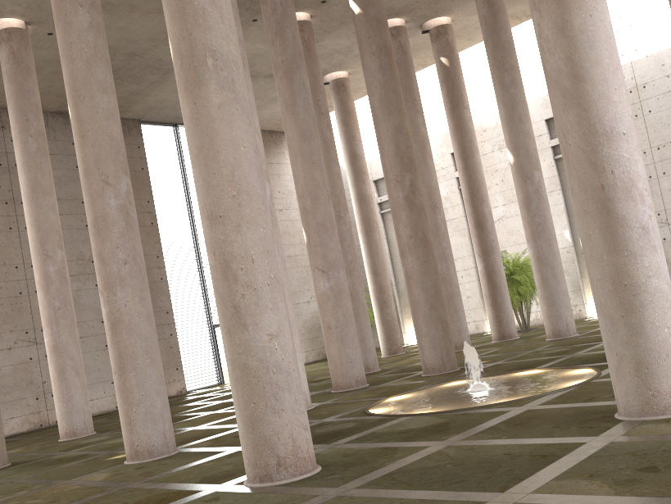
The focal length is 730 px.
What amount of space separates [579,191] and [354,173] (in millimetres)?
18752

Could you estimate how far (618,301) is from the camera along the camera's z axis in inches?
303

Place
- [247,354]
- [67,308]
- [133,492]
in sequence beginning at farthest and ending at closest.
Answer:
[67,308]
[133,492]
[247,354]

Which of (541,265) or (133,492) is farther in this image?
(541,265)

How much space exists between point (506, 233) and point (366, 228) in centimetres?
575

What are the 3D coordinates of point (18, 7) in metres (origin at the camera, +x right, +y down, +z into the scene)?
(-7.72, -5.94, 17.64)

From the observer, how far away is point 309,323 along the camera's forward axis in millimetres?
31950

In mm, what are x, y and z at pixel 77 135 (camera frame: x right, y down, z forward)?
(-4209, -1896, 11793)

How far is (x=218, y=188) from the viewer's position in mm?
8053

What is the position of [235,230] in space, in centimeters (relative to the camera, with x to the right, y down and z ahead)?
(-110, -23, 800)

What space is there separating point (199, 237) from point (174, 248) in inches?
51.8

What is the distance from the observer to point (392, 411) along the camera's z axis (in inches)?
459

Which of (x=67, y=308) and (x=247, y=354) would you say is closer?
(x=247, y=354)

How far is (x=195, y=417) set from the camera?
16803 mm

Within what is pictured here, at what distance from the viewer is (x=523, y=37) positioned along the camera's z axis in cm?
2741

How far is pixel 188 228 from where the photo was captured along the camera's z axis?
28.6 meters

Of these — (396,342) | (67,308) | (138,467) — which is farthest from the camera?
(396,342)

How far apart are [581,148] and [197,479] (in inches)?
234

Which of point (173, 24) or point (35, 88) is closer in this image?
point (173, 24)

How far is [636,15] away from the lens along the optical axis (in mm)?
24449

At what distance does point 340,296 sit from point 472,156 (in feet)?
28.8

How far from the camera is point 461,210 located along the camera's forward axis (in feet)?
96.3

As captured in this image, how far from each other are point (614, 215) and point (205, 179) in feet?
14.5
